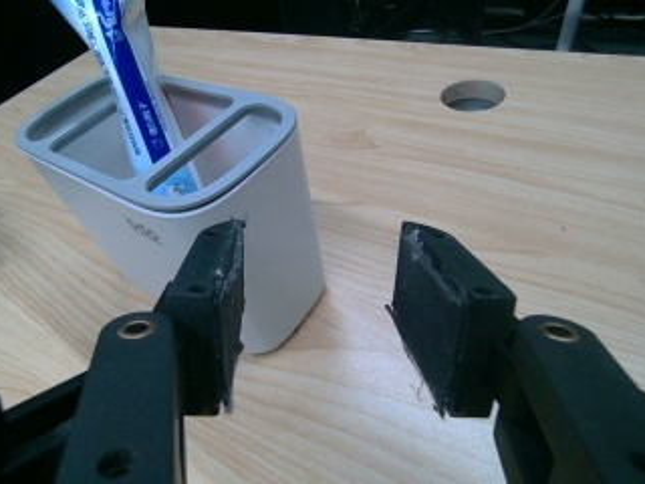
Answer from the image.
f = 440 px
- the spot at pixel (412, 384) / the spot at pixel (527, 71) distance (inches): 12
- depth of the spot at pixel (412, 384) (inches): 8
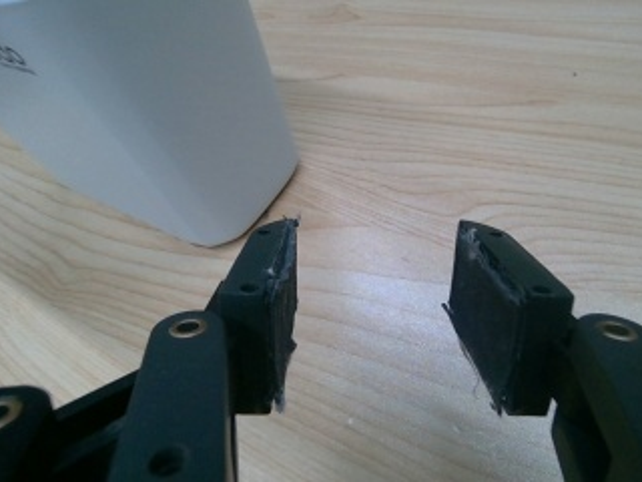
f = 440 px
- the spot at pixel (406, 169) / the spot at pixel (171, 326) distance (inches): 6
- depth of the spot at pixel (638, 165) (inches): 7
